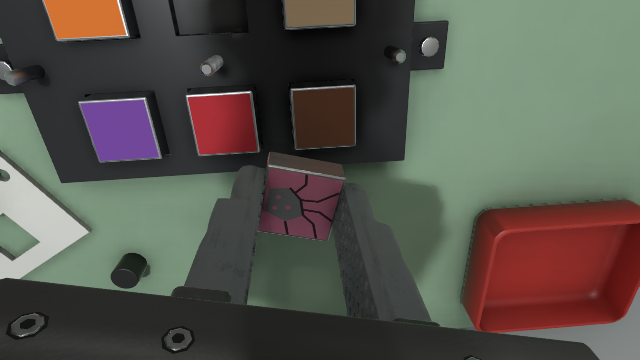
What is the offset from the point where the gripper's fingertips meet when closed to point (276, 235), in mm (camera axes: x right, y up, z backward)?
(-20, -31, -86)

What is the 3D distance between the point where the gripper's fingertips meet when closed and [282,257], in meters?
0.107

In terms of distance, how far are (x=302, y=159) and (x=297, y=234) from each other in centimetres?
3.2

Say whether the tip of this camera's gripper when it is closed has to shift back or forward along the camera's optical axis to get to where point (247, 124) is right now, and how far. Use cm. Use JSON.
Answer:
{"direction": "forward", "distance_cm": 2.5}

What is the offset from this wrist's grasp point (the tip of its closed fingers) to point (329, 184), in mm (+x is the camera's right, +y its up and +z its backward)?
(12, 5, 10)

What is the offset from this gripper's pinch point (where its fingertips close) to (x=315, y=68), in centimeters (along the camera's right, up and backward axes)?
(0.6, 6.1, -2.4)

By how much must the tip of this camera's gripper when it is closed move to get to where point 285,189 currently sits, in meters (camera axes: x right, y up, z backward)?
(-0.005, 0.003, 0.010)

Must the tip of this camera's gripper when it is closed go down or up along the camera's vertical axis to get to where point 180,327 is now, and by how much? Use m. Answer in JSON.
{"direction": "down", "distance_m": 0.017}

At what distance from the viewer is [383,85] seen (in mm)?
182

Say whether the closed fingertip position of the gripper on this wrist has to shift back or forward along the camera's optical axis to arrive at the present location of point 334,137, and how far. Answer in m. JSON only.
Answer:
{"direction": "forward", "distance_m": 0.031}

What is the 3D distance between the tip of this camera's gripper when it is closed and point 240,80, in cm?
6.8

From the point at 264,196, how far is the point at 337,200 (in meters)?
0.030

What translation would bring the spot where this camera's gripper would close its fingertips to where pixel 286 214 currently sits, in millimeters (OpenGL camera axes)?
(-5, -8, 5)

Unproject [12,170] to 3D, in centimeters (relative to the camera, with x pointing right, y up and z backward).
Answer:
(-17.4, 0.5, -20.2)

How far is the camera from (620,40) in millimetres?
195

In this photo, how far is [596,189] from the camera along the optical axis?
0.779ft

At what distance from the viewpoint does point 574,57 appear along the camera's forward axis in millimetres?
197

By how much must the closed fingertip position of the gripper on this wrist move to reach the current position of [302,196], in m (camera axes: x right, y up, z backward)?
(0.002, 0.000, 0.008)

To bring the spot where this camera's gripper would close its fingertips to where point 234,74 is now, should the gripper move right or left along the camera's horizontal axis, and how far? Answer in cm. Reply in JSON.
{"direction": "left", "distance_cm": 3.3}

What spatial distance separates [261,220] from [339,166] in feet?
0.130
